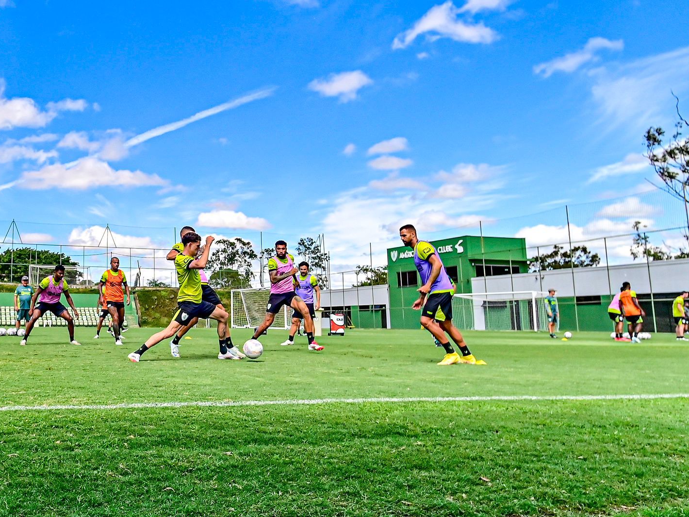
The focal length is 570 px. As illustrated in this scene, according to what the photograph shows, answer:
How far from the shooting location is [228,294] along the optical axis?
45992mm

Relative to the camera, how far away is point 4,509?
2422 millimetres

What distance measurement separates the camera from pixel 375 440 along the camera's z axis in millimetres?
3535

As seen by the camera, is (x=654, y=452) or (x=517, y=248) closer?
(x=654, y=452)

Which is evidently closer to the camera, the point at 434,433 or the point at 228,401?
the point at 434,433

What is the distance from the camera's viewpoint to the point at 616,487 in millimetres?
2931

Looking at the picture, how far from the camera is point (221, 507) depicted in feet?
8.30

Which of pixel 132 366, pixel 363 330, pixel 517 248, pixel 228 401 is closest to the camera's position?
pixel 228 401

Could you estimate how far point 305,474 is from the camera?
2.92 meters

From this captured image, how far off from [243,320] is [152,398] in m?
31.5

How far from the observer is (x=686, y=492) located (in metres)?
2.88

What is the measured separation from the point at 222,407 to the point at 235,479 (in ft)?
5.04

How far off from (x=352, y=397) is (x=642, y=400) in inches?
104

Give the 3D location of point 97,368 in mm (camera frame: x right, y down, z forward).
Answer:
(-3193, 1420, 7315)

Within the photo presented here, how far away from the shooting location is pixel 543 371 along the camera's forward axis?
788cm

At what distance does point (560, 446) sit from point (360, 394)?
6.74ft

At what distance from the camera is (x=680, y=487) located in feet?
9.66

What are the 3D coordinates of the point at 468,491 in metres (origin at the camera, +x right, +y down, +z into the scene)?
(0.60, 1.13, 2.80)

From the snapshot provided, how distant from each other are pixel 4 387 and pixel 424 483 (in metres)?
4.29

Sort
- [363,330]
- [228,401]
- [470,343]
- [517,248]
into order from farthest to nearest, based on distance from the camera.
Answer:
[517,248] > [363,330] > [470,343] > [228,401]

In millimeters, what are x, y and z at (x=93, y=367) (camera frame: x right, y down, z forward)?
(-3266, 1424, 7364)

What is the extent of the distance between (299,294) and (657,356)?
8.28 meters

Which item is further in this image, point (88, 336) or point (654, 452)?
point (88, 336)
